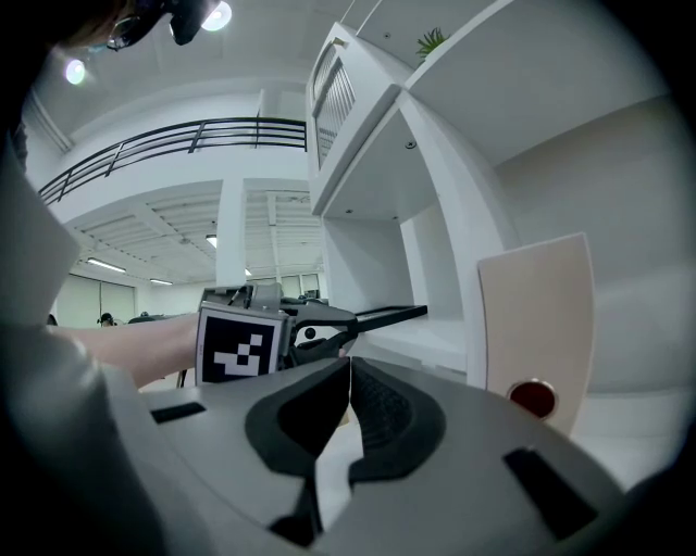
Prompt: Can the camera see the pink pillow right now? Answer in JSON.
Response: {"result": false}

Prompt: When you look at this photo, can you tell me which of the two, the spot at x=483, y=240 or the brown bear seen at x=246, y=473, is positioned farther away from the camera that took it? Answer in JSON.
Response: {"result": null}

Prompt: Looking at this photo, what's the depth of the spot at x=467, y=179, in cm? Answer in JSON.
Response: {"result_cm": 11.0}

